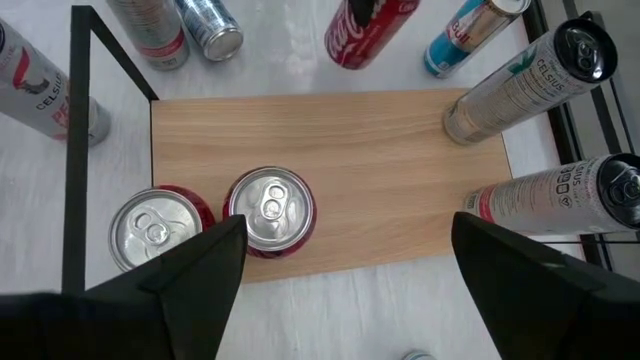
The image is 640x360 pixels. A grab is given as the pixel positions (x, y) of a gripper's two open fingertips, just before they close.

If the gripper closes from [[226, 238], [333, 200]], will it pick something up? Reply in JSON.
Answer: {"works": true}

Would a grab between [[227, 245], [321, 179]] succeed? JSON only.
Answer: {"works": true}

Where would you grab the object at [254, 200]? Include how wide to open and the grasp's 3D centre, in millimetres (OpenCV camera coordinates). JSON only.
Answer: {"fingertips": [[215, 192], [324, 232]], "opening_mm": 85, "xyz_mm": [-35, 24, 240]}

